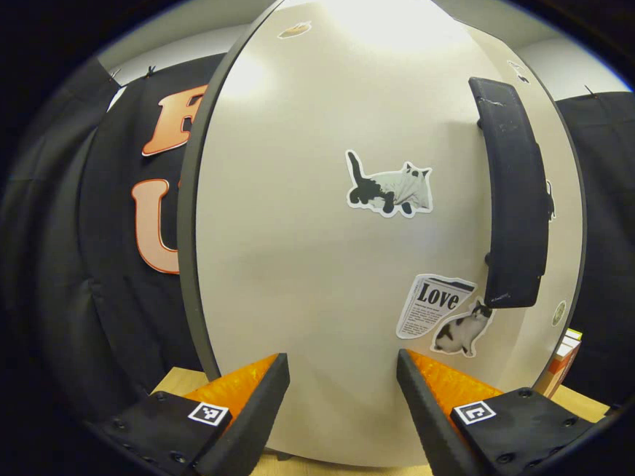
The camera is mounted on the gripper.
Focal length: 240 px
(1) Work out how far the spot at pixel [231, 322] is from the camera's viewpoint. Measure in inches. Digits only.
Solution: 6.7
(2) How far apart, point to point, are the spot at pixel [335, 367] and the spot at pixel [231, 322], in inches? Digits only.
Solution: 3.7
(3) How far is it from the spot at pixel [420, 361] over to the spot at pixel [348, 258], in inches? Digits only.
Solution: 3.6
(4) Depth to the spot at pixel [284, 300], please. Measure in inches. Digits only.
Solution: 6.4
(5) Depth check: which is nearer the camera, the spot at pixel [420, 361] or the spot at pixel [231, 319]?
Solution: spot at pixel [420, 361]
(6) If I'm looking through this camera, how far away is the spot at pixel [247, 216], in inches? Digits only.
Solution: 6.5
